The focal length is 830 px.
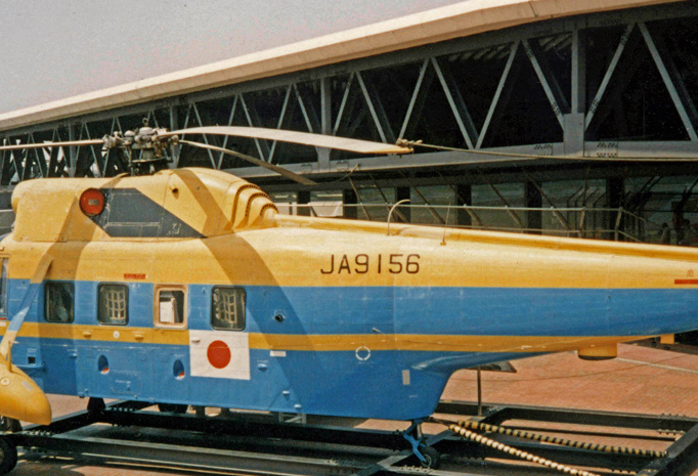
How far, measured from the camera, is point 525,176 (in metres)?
23.8

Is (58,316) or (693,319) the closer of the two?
(693,319)

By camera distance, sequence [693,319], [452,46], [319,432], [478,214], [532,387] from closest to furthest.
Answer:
[693,319] < [319,432] < [532,387] < [452,46] < [478,214]

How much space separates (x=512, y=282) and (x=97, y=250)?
6486 millimetres

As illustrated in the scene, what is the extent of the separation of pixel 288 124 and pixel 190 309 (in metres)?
24.8

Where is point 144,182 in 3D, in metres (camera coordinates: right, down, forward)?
(-3.08, -0.84, 12.90)

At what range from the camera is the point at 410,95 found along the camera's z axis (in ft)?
101

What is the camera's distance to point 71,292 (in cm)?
1315

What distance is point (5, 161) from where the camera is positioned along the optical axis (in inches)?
2085

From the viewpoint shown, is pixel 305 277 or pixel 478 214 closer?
pixel 305 277

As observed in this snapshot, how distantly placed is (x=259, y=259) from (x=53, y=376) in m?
4.09

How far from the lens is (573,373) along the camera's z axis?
20253 millimetres

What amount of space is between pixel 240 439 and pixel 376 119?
46.0 feet

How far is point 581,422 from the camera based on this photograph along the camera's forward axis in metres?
13.7

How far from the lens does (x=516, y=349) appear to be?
10354mm

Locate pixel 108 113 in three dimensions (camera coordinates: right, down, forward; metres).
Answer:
(-11.53, -6.03, 41.17)

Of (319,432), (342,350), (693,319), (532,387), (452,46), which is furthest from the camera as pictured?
(452,46)

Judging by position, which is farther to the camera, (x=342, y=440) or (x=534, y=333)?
(x=342, y=440)

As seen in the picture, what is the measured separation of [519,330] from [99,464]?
7.48m

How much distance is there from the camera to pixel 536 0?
62.4ft

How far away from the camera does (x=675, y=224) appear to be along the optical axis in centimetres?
2258

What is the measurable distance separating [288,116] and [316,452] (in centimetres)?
2281

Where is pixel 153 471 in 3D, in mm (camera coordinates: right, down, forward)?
(-3032, 3629, 13205)
